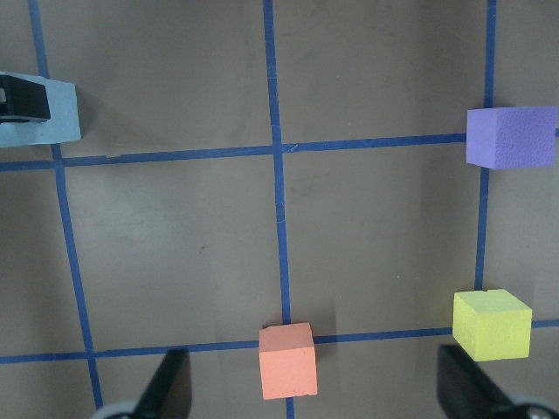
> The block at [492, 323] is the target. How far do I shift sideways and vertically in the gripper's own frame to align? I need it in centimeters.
21.5 cm right, 9.6 cm down
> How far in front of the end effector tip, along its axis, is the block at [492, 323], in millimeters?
Approx. 269 mm
